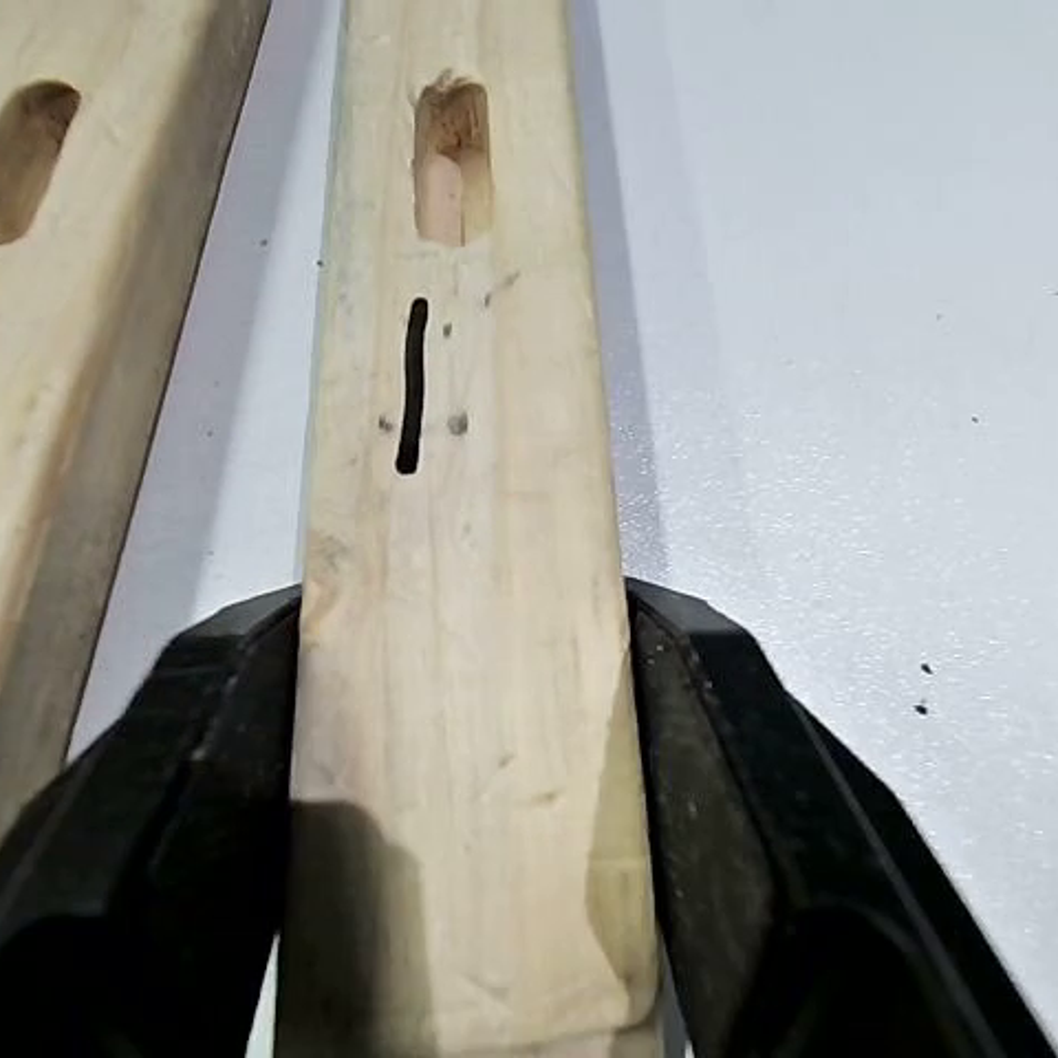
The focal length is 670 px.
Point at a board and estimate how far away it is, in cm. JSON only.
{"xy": [472, 869], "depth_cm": 7.4}
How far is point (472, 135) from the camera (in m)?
0.120
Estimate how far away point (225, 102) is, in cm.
14.3
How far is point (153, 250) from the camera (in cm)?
11.8
